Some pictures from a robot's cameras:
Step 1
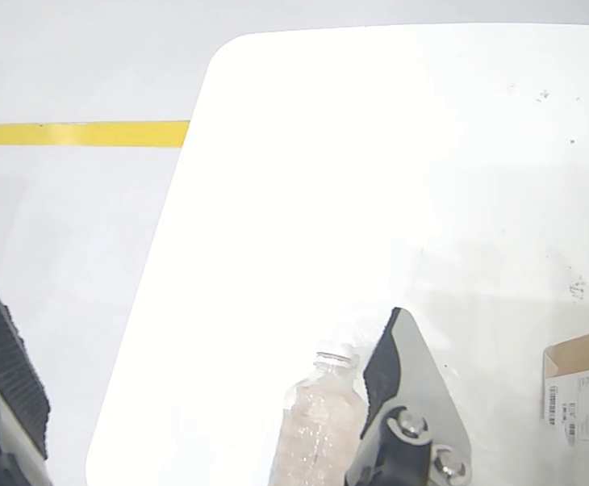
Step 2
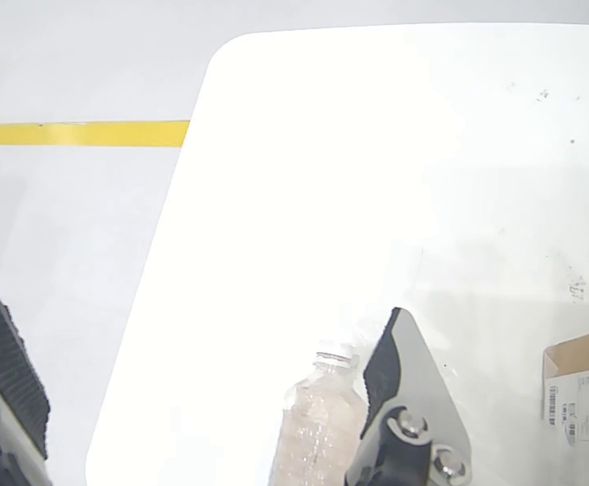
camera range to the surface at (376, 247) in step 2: 41 cm
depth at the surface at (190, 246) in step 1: 43 cm
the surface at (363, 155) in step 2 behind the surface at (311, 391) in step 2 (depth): 9 cm
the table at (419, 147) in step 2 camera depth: 44 cm
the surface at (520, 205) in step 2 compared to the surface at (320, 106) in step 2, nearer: the surface at (520, 205) in step 2
